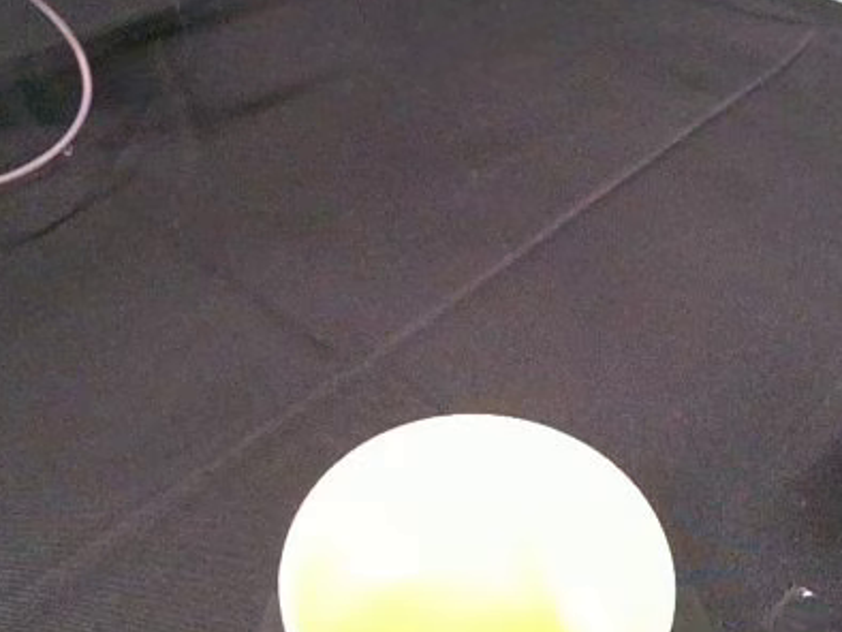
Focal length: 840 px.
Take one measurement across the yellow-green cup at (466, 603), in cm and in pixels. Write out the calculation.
Real size ≈ 6.8 cm
Opposite edges: (282, 618), (674, 587)
Size in pixels = sqrt((674 - 282)^2 + (618 - 587)^2) = 393 px
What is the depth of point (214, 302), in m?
0.301
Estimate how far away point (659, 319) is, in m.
0.289
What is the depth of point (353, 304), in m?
0.299
